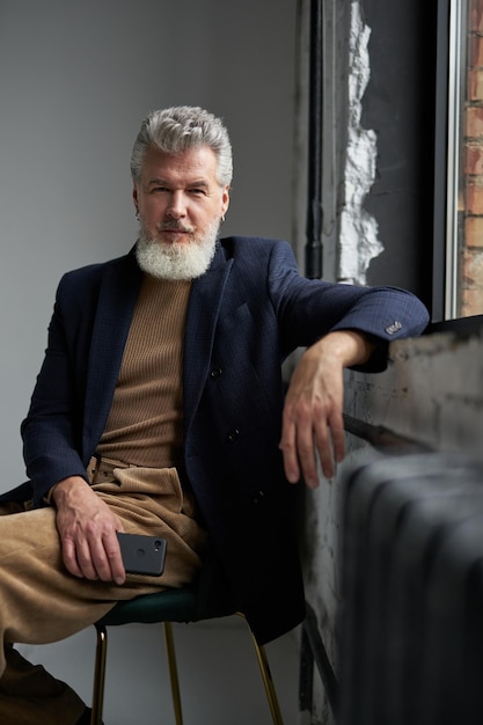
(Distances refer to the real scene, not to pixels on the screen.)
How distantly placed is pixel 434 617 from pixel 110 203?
258 cm

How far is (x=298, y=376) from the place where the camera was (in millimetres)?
1223

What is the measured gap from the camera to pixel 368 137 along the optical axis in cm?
186

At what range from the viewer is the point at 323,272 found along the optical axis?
2248mm

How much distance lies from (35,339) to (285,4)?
1.50 meters

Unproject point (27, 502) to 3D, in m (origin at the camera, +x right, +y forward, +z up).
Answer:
(-0.47, 1.84, -0.31)

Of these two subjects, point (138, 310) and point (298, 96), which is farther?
point (298, 96)

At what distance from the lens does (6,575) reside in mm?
1465

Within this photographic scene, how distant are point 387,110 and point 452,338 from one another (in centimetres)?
99

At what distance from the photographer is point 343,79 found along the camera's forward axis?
6.40ft

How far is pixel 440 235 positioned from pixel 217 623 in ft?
5.63

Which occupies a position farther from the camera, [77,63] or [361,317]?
[77,63]

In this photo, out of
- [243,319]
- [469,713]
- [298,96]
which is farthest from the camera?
[298,96]

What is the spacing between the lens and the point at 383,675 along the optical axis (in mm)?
773

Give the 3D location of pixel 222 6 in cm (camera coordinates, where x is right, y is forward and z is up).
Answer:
(-7, 296, 126)

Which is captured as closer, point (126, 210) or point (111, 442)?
point (111, 442)

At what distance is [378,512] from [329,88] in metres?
1.65

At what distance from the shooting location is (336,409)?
1166 millimetres

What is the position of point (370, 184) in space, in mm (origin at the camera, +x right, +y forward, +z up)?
(287, 1872, 396)

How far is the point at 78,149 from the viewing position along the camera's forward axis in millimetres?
3020

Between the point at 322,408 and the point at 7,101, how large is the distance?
231cm

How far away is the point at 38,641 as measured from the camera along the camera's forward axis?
150 centimetres

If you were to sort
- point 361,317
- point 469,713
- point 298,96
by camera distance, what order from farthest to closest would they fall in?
point 298,96
point 361,317
point 469,713
